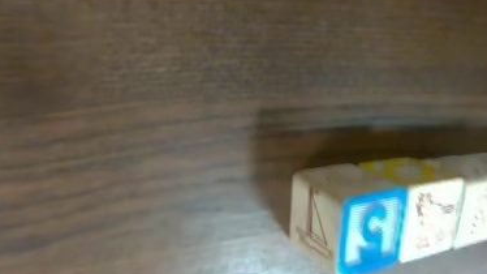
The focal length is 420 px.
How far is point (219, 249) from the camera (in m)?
0.15
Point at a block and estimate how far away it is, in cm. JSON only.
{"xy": [348, 204], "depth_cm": 13.7}
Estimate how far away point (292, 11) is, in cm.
14.3
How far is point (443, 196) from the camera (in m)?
0.16
